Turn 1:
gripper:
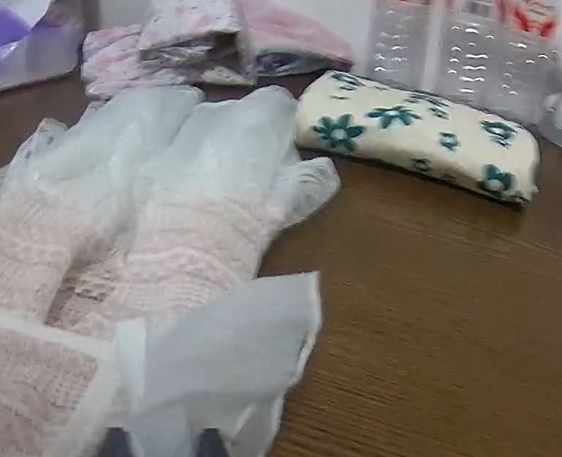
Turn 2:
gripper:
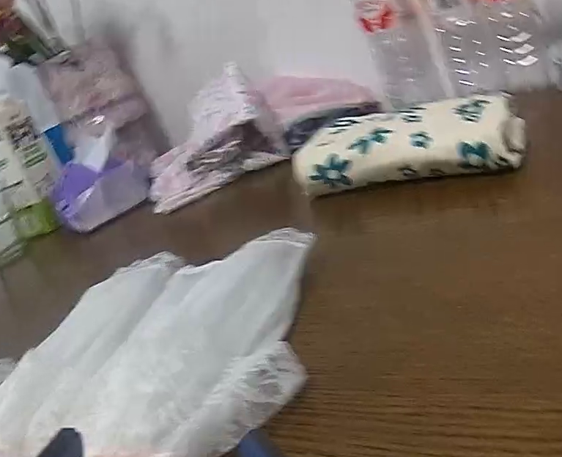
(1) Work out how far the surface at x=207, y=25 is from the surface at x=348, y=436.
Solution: ~69.5 cm
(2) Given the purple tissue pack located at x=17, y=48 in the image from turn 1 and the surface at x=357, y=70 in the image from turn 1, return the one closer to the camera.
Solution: the purple tissue pack located at x=17, y=48 in the image from turn 1
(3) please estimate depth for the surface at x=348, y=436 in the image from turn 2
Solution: ~20.3 cm
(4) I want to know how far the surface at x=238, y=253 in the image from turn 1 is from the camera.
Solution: ~24.5 cm
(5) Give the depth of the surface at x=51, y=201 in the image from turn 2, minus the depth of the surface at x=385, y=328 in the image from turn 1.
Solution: 52.9 cm
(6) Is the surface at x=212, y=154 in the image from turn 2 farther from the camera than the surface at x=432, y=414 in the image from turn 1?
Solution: yes
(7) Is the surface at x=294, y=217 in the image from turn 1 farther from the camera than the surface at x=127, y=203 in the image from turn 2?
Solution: no
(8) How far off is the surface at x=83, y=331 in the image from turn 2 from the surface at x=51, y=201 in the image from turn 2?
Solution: ~51.2 cm
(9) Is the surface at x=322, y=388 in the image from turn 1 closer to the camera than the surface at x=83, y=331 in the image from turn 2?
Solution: yes
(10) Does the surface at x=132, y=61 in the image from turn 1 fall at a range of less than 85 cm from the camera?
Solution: yes
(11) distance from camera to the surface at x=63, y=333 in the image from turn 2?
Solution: ~32.8 cm
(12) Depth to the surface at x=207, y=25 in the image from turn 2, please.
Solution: ~76.9 cm
